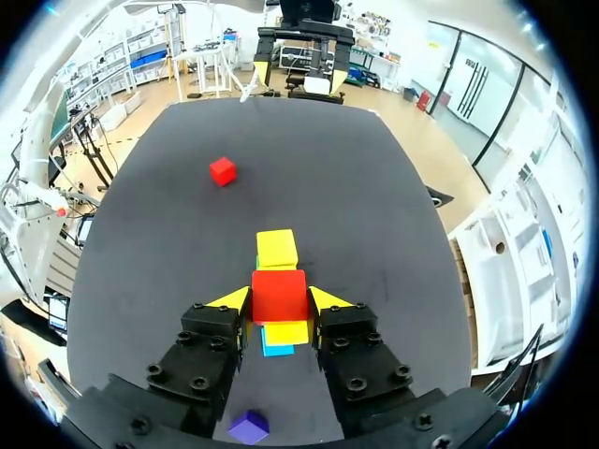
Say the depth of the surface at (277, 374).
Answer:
Roughly 166mm from the viewpoint.
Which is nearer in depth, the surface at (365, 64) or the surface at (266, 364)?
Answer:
The surface at (266, 364), by the look of it.
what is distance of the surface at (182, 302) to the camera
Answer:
The depth is 199mm.
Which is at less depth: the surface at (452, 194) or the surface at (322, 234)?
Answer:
It's the surface at (322, 234).
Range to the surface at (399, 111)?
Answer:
The camera is 2603mm from the surface at (399, 111).
